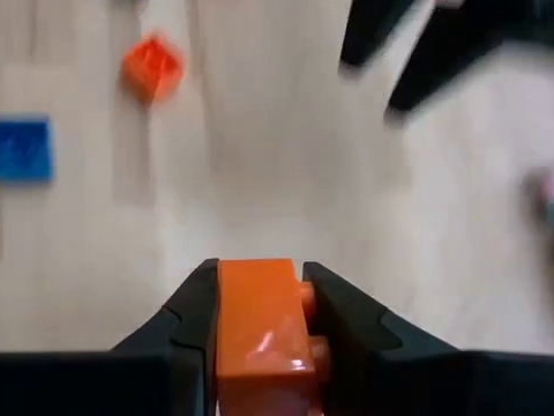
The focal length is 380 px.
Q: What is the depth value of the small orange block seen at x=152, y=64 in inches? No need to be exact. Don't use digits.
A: Ten inches
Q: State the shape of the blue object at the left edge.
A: It looks roughly rectangular.
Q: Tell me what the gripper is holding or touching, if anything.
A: It is holding an orange block.
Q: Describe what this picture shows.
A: A black gripper holds an orange block above a pale wood-look surface, where a blue block and another orange piece lie, with blurry dark shapes at the upper right.
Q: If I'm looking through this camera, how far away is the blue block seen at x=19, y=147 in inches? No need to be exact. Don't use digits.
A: Eight inches
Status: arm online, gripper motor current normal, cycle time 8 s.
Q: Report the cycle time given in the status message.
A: 8 s
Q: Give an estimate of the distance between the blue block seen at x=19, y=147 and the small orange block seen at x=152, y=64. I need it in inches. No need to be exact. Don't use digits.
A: Four inches
